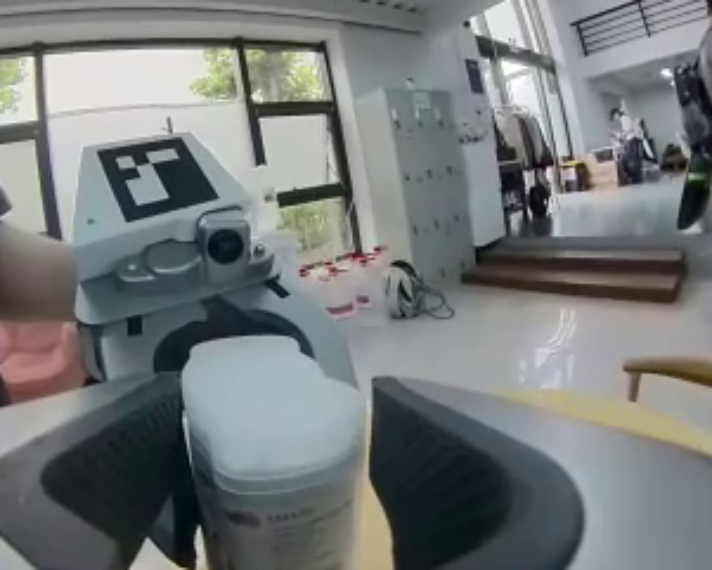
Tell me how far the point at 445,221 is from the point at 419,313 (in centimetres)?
95.0

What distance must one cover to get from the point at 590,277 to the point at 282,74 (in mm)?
3243

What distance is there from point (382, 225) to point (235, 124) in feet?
5.402

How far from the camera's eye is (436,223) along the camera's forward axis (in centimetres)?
329.0

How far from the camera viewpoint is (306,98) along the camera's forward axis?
10.465 feet

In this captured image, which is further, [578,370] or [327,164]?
[327,164]

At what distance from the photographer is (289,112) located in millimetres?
3103

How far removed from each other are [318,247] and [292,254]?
1.084 m

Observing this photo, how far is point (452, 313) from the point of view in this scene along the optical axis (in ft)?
9.532

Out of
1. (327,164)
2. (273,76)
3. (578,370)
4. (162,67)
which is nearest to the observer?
(578,370)

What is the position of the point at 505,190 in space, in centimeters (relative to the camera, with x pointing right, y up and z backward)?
(188.1, 110.7, -431.8)

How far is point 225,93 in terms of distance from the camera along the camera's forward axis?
106.36 inches

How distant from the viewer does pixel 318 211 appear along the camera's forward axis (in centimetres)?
349.8

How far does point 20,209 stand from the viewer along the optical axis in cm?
195.3

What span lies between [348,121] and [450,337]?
2.189 meters

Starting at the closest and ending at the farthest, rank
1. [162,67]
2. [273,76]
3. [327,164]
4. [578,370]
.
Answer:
[578,370]
[162,67]
[273,76]
[327,164]

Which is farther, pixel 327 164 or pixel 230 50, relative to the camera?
pixel 327 164

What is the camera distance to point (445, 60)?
3842 millimetres

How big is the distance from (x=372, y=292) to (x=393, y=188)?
0.946m

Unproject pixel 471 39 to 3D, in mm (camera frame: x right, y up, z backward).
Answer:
(1724, 3199, -4127)

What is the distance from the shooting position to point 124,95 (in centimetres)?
219.7

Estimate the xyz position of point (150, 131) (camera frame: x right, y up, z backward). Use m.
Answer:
(-1.661, 1.228, -2.389)

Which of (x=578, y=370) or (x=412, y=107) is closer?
(x=578, y=370)
